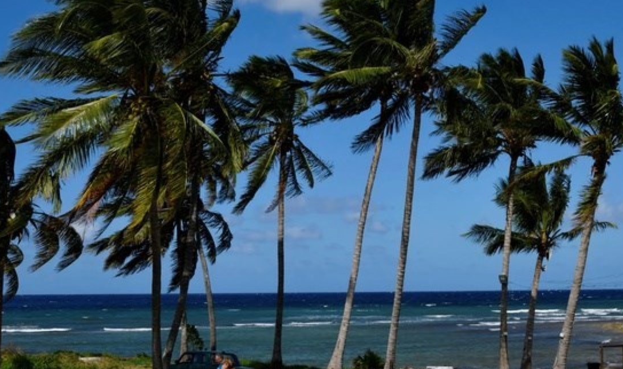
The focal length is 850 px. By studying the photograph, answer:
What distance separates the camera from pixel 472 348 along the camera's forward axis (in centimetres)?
5669

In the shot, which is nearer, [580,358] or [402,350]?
[580,358]

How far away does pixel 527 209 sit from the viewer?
31778mm

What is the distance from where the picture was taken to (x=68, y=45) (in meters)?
19.2

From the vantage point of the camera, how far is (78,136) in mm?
19085

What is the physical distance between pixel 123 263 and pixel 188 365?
373 inches

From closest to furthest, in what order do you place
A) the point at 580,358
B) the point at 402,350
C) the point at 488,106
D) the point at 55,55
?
the point at 55,55 → the point at 488,106 → the point at 580,358 → the point at 402,350

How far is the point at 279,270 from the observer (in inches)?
1061

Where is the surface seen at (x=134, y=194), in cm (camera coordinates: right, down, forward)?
(-448, 25, 2174)

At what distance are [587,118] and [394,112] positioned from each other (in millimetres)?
5902

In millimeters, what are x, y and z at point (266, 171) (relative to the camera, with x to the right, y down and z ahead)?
(-1406, -425, 26701)

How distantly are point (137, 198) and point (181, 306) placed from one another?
724cm

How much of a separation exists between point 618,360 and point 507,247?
69.7 feet

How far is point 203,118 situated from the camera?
74.5 ft

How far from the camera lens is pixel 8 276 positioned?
912 inches

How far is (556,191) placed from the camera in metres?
32.0

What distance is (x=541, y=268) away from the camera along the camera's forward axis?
106ft

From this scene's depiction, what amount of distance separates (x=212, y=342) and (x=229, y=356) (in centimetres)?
784

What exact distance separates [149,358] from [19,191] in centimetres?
1347

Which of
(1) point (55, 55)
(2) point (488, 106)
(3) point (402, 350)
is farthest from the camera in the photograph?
(3) point (402, 350)

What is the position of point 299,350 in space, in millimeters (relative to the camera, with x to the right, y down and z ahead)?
(-776, 11162, 57202)

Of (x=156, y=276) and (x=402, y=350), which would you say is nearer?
(x=156, y=276)

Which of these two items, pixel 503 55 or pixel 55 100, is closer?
pixel 55 100
